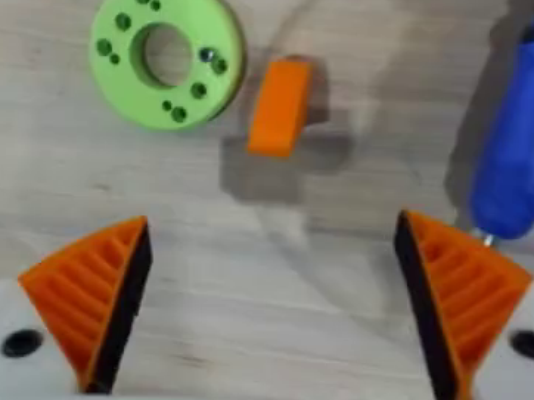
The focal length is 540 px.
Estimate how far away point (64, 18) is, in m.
0.333
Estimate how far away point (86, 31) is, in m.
0.333
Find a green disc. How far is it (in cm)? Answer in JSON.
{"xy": [160, 0], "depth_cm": 30.1}
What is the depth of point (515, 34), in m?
0.296
